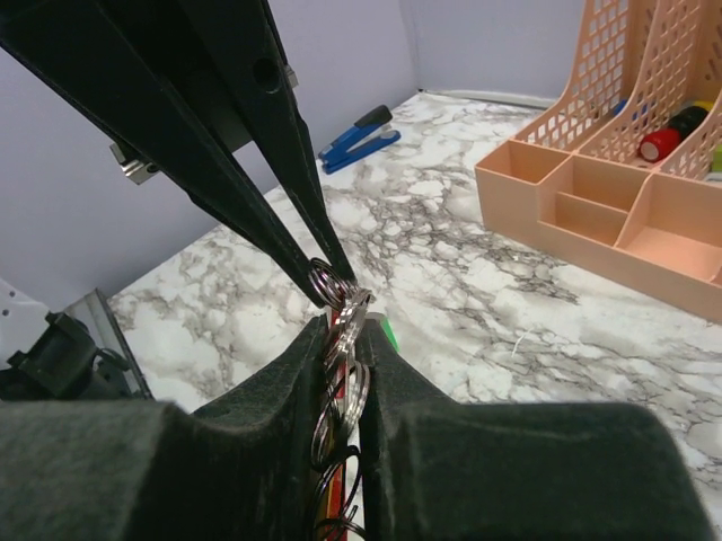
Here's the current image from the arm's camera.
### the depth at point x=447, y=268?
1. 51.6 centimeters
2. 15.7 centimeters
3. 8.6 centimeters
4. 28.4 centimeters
1

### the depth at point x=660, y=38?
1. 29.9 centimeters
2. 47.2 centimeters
2

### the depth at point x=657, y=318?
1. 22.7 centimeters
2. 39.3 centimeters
2

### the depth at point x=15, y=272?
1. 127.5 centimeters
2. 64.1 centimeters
2

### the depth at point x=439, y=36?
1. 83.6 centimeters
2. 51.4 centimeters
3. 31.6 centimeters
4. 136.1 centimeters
1

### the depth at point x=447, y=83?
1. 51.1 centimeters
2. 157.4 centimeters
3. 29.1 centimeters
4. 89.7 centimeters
4

